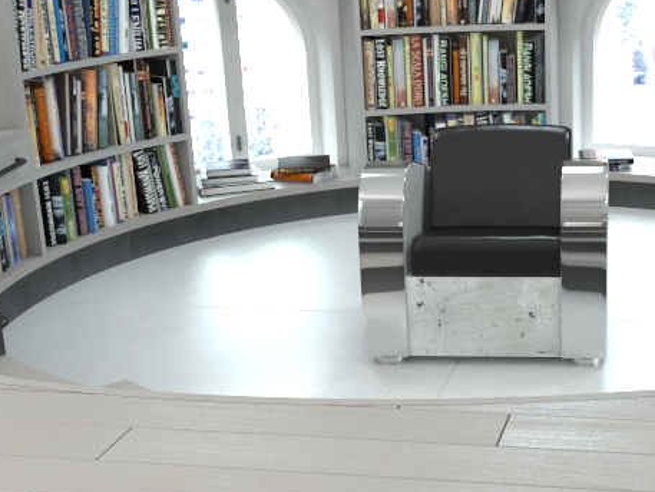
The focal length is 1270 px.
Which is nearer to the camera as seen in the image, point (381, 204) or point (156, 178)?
point (381, 204)

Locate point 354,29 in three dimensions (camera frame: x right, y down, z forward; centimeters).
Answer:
(14, -105, 626)

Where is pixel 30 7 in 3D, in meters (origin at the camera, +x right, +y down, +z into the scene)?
(-1.15, -0.93, 5.22)

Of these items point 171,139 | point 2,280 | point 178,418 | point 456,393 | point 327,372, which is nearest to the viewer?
point 178,418

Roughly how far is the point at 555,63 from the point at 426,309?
2.58 metres

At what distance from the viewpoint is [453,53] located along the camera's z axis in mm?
6367

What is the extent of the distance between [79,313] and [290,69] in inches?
823

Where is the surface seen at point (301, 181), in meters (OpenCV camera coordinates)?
(-0.12, -0.32, 6.39)

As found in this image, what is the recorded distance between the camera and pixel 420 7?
6.30m

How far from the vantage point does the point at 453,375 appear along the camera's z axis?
4192 millimetres

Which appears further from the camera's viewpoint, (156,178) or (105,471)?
(156,178)

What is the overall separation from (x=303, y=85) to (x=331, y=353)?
38.4 feet

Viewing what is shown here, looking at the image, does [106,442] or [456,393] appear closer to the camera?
[106,442]

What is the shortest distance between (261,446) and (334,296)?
3.10 m

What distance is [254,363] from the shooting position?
14.5 feet

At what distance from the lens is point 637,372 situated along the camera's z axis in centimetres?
410

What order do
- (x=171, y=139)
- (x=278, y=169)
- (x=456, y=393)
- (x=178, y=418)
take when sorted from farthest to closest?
(x=278, y=169) > (x=171, y=139) > (x=456, y=393) > (x=178, y=418)

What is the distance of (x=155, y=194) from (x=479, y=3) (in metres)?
1.88

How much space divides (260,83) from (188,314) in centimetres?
2062

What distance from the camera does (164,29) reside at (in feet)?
19.1

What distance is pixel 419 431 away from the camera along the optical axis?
205cm

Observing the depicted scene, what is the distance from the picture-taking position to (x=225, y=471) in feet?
6.43

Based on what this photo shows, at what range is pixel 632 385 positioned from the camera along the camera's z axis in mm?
3999
